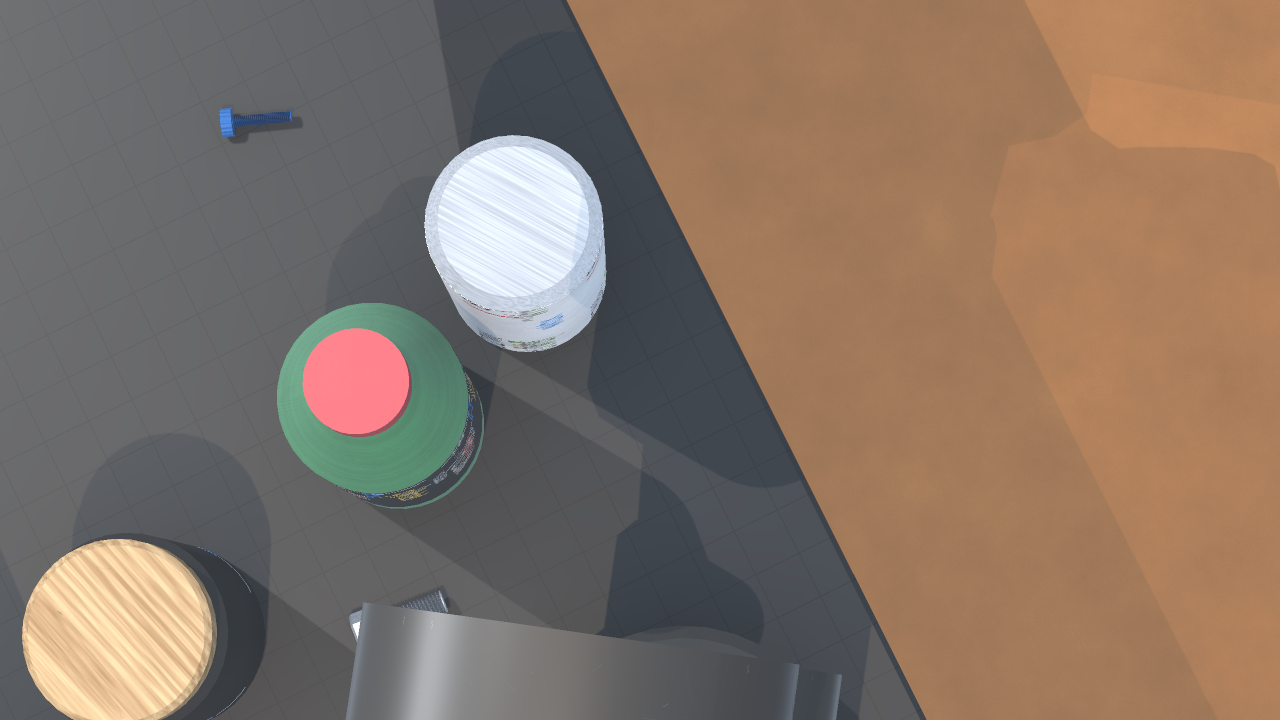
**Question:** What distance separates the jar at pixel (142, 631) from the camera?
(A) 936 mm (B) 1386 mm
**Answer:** A

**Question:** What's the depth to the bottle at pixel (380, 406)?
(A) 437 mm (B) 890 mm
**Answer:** B

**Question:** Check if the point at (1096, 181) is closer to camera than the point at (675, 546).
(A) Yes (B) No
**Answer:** B

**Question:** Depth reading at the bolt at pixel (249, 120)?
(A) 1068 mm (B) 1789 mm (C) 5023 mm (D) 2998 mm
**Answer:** A

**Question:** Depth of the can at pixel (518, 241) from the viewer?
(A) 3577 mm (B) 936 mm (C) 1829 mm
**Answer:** B

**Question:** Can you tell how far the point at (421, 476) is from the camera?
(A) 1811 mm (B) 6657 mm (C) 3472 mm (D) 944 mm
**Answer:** D

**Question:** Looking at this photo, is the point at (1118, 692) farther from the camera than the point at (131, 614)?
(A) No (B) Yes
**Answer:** B

